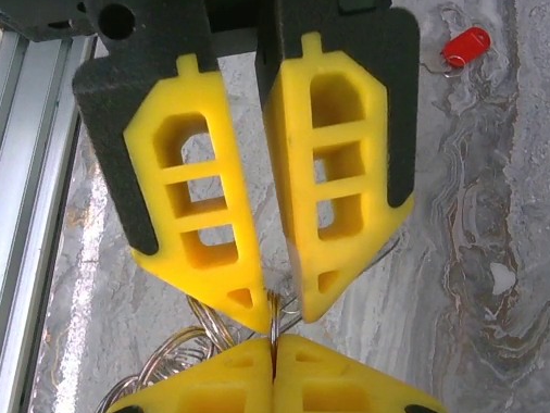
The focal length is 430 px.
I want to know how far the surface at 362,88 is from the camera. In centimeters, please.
8.0 centimeters
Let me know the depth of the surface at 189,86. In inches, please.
3.0 inches
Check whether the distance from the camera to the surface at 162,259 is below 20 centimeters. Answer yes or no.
yes
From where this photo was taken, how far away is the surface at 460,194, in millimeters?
303 millimeters
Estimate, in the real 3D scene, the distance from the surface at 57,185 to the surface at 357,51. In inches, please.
10.0 inches
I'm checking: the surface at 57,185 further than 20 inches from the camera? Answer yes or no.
no
